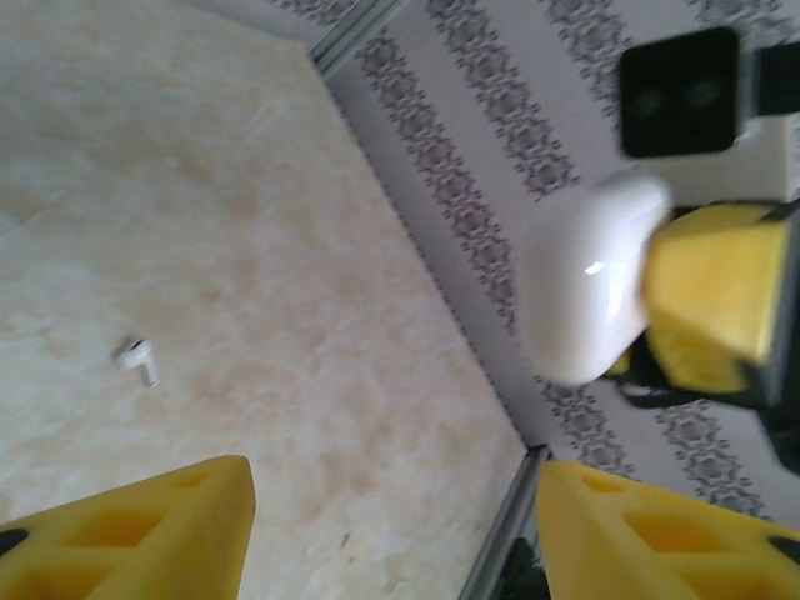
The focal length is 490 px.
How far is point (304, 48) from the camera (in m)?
0.751
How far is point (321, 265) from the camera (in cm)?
54.3
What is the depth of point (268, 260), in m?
0.481
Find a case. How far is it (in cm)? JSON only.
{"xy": [598, 281], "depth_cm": 10.1}
